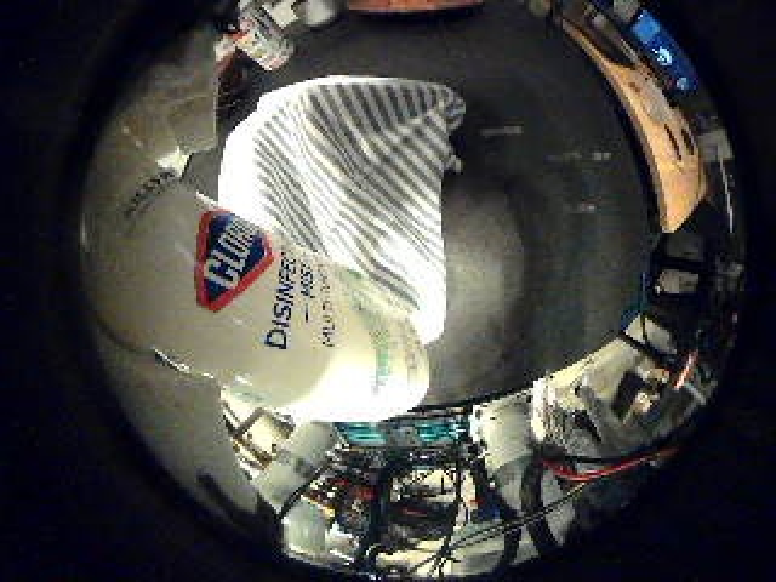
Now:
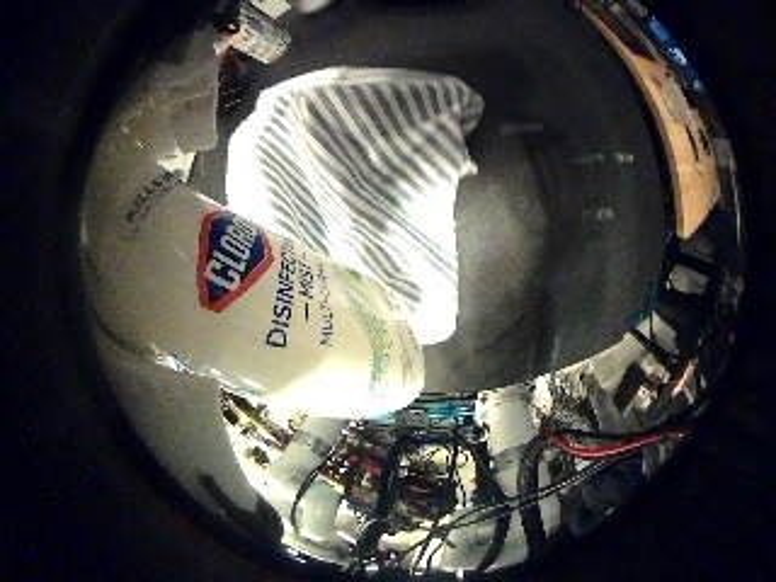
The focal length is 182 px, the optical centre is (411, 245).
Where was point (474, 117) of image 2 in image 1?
[457, 116]
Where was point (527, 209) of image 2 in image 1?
[510, 208]
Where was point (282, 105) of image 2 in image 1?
[281, 105]
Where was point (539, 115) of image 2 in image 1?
[519, 121]
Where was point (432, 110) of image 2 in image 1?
[420, 107]
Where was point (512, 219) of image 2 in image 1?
[496, 218]
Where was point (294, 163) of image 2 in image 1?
[290, 161]
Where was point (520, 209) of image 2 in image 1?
[503, 208]
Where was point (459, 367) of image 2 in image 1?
[449, 376]
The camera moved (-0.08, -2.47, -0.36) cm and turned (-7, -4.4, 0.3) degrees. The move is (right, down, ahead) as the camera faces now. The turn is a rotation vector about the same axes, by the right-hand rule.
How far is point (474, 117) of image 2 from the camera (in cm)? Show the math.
Same point in image 1: (457, 116)
Lens distortion: too large to triangulate
Depth by eye: about 12.6 cm
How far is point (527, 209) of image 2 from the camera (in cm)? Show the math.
Same point in image 1: (510, 208)
Lens distortion: too large to triangulate
Depth by eye: about 16.4 cm
